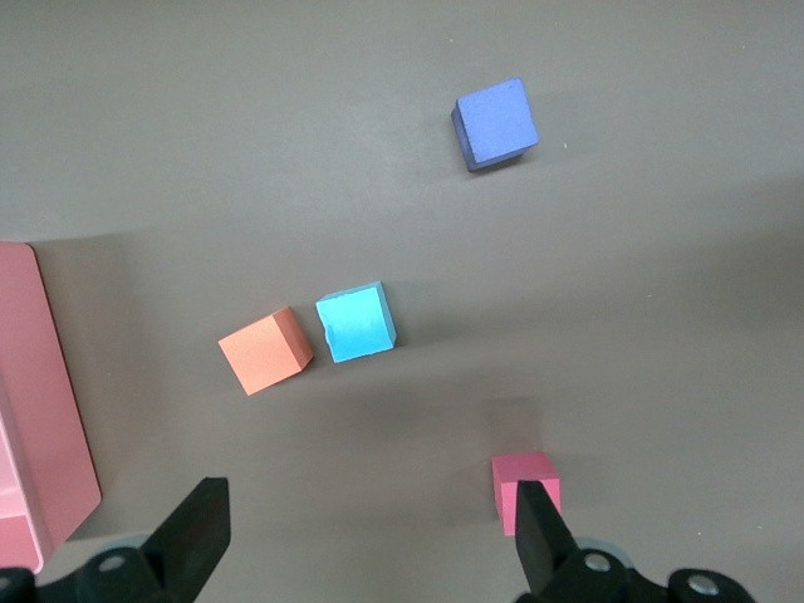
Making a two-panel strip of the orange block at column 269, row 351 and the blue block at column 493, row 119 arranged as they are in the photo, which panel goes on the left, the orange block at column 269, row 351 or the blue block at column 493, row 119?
the orange block
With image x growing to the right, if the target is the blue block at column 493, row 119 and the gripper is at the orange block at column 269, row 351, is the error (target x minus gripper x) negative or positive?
positive
